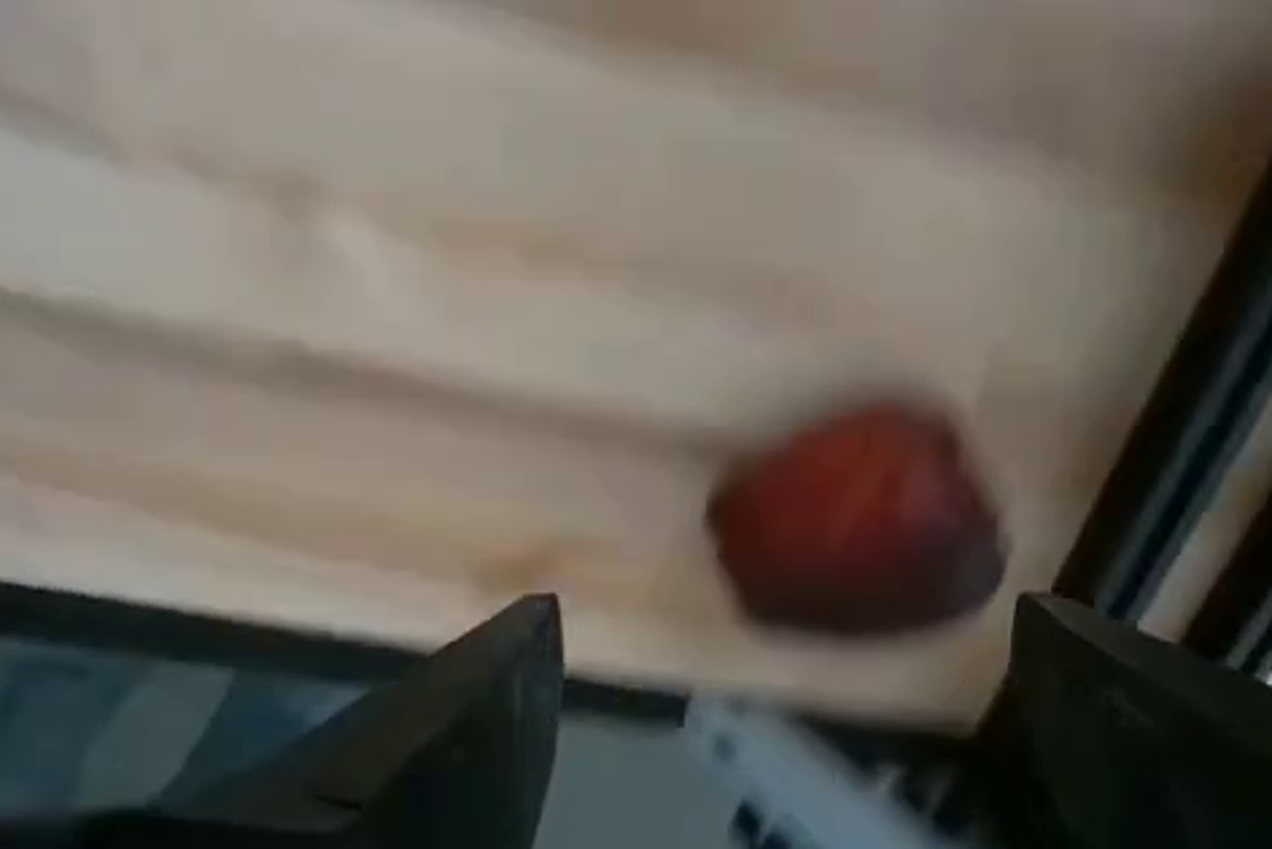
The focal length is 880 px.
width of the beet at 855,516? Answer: 7.2 cm
